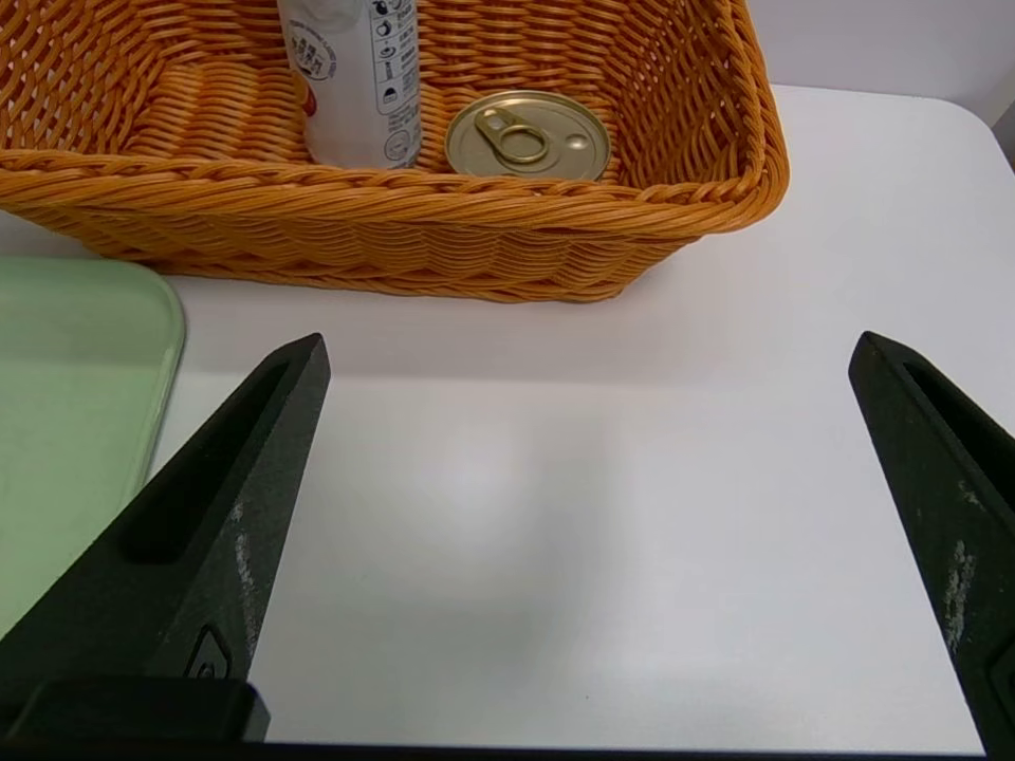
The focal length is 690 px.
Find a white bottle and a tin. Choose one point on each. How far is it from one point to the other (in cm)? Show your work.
White bottle: at (350, 38), depth: about 24.1 cm
Tin: at (524, 133), depth: about 28.8 cm
Difference across the image: about 6.4 cm
Depth difference = 28.8 - 24.1 = 4.7 cm
Straight-line distance = sqrt(difference across the image^2 + depth difference^2) = sqrt(6.4^2 + 4.7^2) = 7.9 cm
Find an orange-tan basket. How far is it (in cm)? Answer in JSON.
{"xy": [96, 114], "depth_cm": 29.6}
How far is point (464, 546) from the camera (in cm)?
24.6
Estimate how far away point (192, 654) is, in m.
0.071
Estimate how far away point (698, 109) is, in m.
0.280
